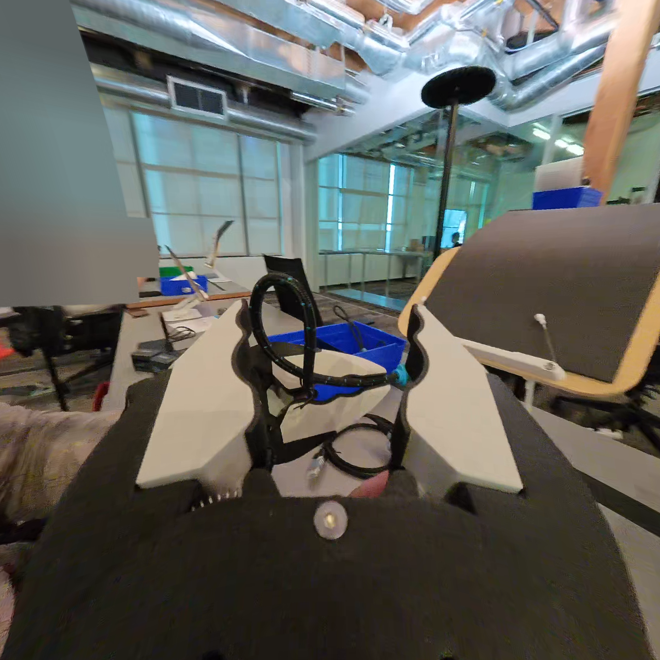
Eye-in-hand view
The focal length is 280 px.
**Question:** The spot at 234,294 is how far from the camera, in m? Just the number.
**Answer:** 1.968

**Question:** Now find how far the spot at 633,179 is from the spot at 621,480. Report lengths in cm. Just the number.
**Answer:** 476.0

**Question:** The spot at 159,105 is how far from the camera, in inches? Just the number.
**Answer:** 139.5

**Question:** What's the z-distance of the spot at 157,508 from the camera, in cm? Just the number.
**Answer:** 5.4

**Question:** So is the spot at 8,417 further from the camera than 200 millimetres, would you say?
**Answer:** yes

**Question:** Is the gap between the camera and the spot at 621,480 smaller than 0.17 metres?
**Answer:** no

